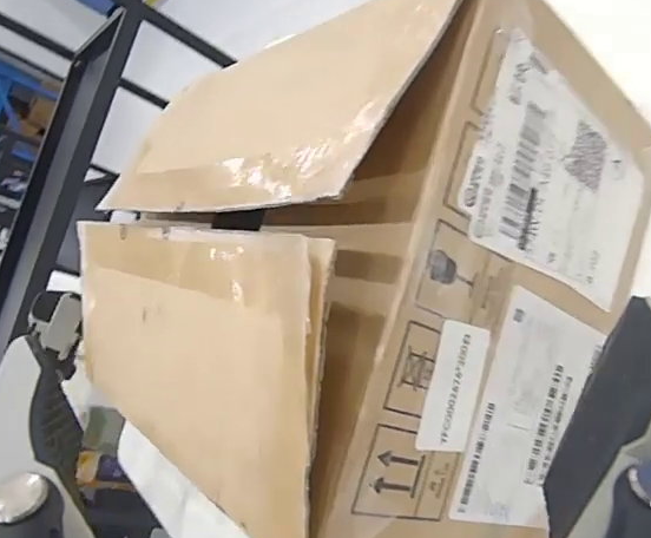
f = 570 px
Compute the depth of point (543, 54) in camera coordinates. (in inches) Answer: From where the picture was taken, point (543, 54) is about 8.7 in away.
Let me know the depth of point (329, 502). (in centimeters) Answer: The distance from the camera to point (329, 502) is 18.8 cm.
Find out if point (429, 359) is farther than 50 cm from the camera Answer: No
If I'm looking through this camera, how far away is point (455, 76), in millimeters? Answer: The estimated depth of point (455, 76) from the camera is 195 mm.
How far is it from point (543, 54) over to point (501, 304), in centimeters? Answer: The 3D distance between point (543, 54) and point (501, 304) comes to 10.1 cm.
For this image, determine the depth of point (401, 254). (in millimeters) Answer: Point (401, 254) sits 194 mm from the camera.
